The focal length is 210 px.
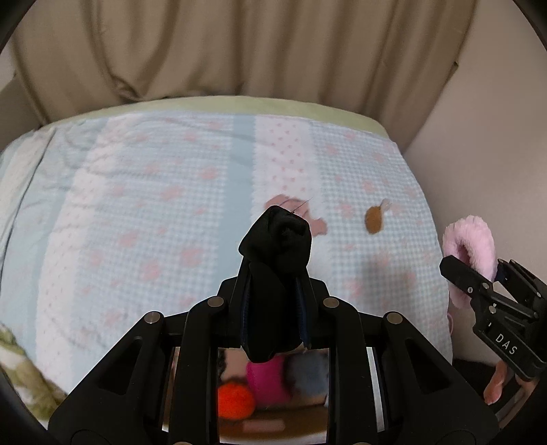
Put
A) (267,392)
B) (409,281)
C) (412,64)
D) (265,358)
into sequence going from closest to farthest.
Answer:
(265,358) < (267,392) < (409,281) < (412,64)

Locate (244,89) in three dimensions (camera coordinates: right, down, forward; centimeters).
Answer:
(-10.1, -43.7, 64.9)

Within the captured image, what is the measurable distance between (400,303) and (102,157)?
0.920 meters

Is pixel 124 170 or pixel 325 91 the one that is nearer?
pixel 124 170

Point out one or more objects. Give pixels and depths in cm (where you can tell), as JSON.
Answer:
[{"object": "pink sock", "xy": [470, 246]}, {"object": "black sock", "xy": [276, 246]}, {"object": "orange ball", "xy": [236, 400]}, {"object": "bed", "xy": [153, 204], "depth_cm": 43.8}]

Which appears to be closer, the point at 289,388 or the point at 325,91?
the point at 289,388

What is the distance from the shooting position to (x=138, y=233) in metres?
0.400

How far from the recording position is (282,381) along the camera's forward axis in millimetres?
286

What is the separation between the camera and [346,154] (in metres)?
0.566

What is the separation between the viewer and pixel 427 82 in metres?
0.537

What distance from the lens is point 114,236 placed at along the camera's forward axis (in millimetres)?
387

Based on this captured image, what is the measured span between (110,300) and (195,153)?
420 millimetres

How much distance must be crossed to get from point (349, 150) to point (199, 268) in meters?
0.508

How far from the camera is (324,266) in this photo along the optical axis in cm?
41.3

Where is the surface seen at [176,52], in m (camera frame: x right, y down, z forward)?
(-0.305, -0.505, 0.467)

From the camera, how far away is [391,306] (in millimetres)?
375

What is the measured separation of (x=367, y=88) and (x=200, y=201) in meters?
0.697

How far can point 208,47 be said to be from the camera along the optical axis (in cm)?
47.7
